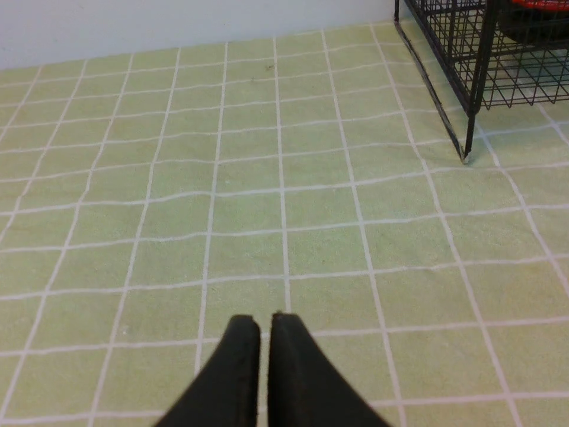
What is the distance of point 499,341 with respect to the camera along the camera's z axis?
26.8 cm

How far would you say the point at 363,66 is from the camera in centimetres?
48.5

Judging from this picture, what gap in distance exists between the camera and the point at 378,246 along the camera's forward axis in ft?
1.049

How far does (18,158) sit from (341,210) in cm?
26.0

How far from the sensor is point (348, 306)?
0.288 metres

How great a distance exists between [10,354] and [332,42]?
0.394 metres

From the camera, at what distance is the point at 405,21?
541 millimetres

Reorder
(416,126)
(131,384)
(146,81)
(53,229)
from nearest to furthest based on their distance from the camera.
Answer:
1. (131,384)
2. (53,229)
3. (416,126)
4. (146,81)

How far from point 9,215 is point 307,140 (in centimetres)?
22.0

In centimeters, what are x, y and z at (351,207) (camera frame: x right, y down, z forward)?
(4.3, -0.4, 34.7)

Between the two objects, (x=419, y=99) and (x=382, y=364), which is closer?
(x=382, y=364)

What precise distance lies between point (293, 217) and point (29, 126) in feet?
0.853

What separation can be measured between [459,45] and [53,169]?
353 mm

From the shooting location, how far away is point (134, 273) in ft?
1.029

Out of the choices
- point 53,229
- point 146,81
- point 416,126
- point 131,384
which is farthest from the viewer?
point 146,81

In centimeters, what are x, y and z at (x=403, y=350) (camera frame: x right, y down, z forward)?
(5.8, 6.7, 26.7)

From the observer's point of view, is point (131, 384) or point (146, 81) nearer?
point (131, 384)

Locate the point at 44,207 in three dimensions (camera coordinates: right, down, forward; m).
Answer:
(-0.168, -0.004, 0.366)

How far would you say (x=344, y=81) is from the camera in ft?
1.529

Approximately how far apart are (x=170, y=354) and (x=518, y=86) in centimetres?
33.7

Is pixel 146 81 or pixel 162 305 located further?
pixel 146 81

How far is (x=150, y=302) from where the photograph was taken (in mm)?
297

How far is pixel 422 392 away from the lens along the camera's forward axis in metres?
0.250
